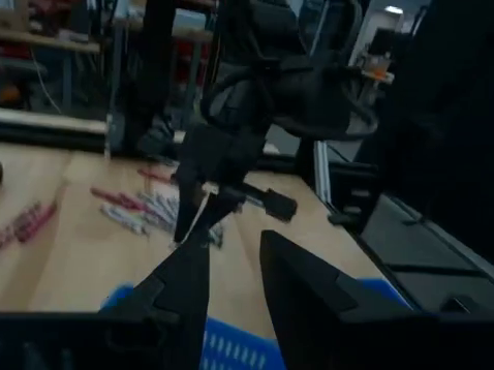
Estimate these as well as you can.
In the wrist camera image, the vertical offset of the blue tray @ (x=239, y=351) from the gripper's pointing line is 16 centimetres down.
In camera coordinates, the blue tray has a depth of 27 centimetres.
